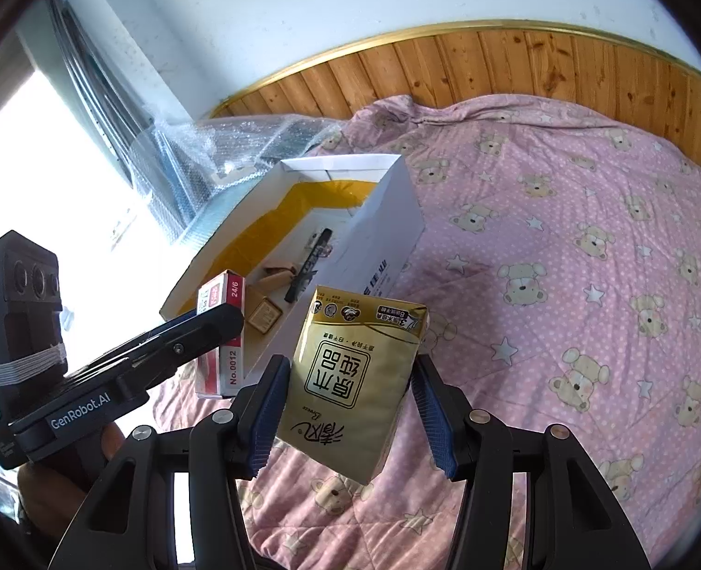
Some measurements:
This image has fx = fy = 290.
Q1. How far is the gold tissue pack @ x=351, y=384 away from the pink bear-print quilt @ x=560, y=257 in millimeters? Roughly is fine. Tell me briefly.
A1. Looks like 317 millimetres.

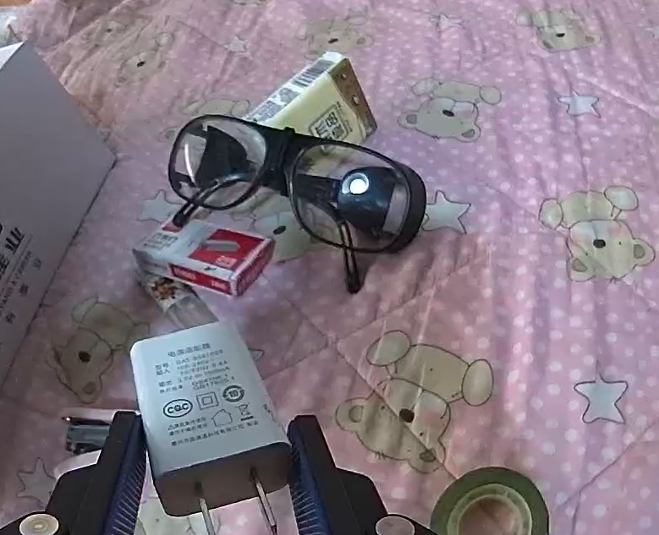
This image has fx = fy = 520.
Q2. How far is the white charger @ x=205, y=401 away from the surface at x=41, y=476 in millimeters? Roughly is fine. Tell me briefly.
A2. Looks like 188 millimetres.

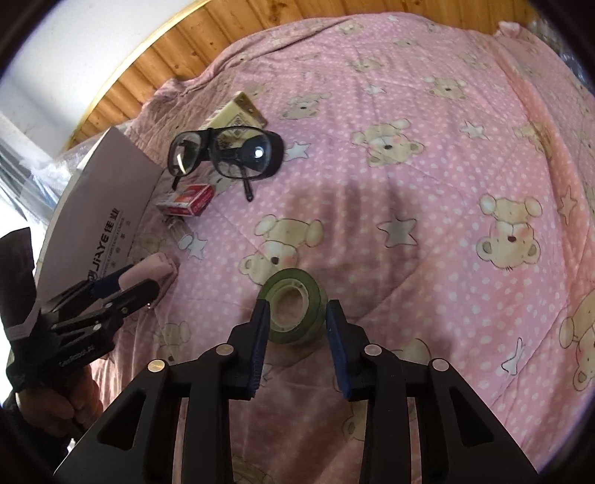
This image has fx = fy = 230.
Q3. How far is the surface at x=457, y=116 away from the green tape roll @ x=293, y=305 in millimeters? Roughly is fine. Tell me briefly.
A3. Looks like 227 millimetres.

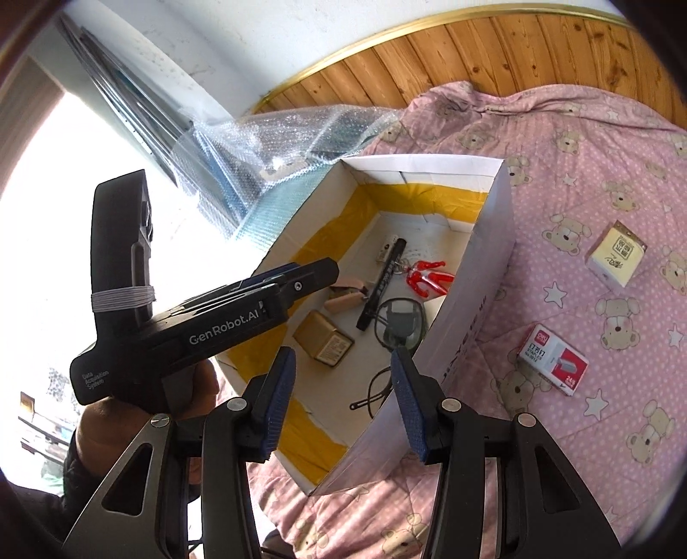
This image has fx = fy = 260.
Q4. How far is the surface at x=198, y=428 away from the staple box @ x=552, y=359 in millimeters? Roughly is fine. Tell me briefly.
A4. Looks like 258 millimetres.

